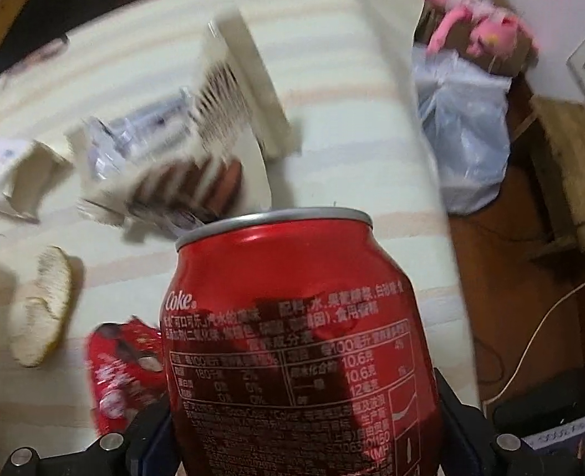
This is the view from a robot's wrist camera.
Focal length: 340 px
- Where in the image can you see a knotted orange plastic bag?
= Can't see any knotted orange plastic bag
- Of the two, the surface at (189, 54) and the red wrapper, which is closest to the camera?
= red wrapper
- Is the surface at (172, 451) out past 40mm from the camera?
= Yes
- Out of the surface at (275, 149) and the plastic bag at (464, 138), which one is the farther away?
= plastic bag at (464, 138)
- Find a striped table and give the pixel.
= (356, 88)
